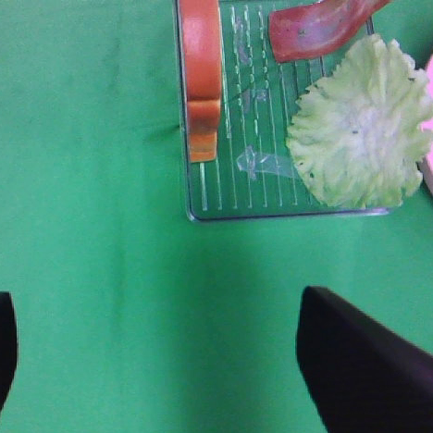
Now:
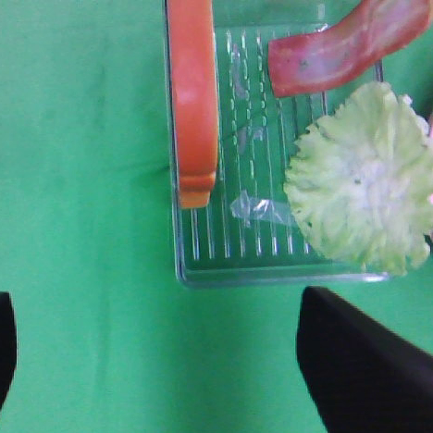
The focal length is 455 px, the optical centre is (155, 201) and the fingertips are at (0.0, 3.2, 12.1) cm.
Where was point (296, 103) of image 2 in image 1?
[296, 68]
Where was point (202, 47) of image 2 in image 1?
out of view
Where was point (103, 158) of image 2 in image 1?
[118, 119]
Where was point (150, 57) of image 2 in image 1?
[160, 29]
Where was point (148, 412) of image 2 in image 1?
[160, 353]
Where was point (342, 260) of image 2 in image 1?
[343, 206]
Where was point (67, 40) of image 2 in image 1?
[84, 17]
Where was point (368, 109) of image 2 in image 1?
[362, 62]
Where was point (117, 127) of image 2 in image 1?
[130, 91]
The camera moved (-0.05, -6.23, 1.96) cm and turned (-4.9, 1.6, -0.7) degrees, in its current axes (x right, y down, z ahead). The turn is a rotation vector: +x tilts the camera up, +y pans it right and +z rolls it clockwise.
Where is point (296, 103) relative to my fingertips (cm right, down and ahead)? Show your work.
Match in image 1: (296, 68)
Lens distortion: small
With the camera's turn undone = (296, 68) rotated by (4.9, -1.6, 0.7) degrees = (288, 28)
Parallax in y = 28 - 103 = -75 px
Pixels from centre = 28 - 201 = -173 px
Depth = (focal length * move down - pixels from centre * move ahead) / parallax = (455 * (-6.23) - (-173) * 1.96) / (-75) = (-2834.65 - (-339.08)) / (-75) = -2495.57 / (-75) = 33.3 cm
Right of the camera = (x - centre x) * depth / focal length = (296 - 155) * 33.3 / 455 = 10.3 cm
Down from the camera = (y - centre y) * depth / focal length = (103 - 201) * 33.3 / 455 = -7.2 cm
From the fingertips = (right, down, depth) - fingertips = (10.3, -7.2, 33.3) - (0.0, 3.2, 12.1) = (10.3, -10.4, 21.2) cm
Would the fingertips close on that exact spot? no
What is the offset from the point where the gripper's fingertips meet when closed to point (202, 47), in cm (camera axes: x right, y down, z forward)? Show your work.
Match in image 1: out of view, so can't triangulate
Depth ~ 20.4 cm
Right of the camera = (x - centre x) * depth / focal length = (202 - 155) * 20.4 / 455 = 2.1 cm
Down from the camera = (y - centre y) * depth / focal length = (47 - 201) * 20.4 / 455 = -6.9 cm
From the fingertips = (right, down, depth) - fingertips = (2.1, -6.9, 20.4) - (0.0, 3.2, 12.1) = (2.1, -10.1, 8.3) cm
Would the fingertips close on that exact spot? no
